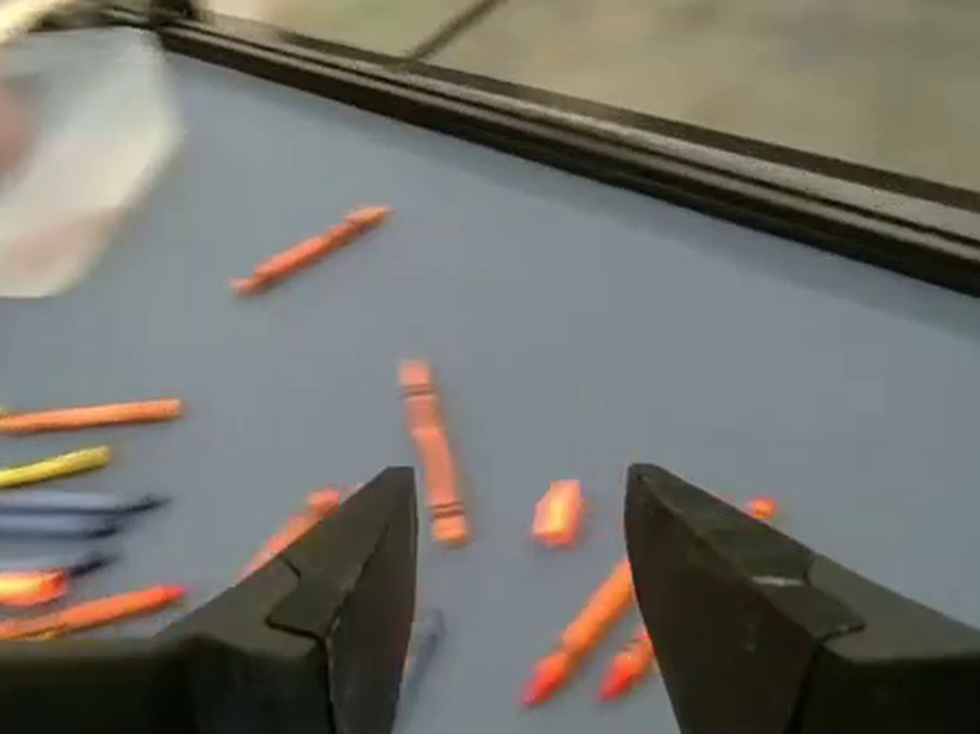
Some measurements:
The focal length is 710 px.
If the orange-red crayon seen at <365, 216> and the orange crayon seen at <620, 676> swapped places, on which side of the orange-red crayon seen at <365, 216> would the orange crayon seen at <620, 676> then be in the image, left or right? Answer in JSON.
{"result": "left"}
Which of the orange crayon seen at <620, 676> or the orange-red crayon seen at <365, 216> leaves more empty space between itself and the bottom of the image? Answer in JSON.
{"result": "the orange-red crayon"}
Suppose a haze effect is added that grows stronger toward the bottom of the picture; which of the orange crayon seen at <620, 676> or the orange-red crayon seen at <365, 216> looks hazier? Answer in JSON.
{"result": "the orange crayon"}
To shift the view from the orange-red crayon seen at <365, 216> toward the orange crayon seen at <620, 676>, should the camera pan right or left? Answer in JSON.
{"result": "right"}
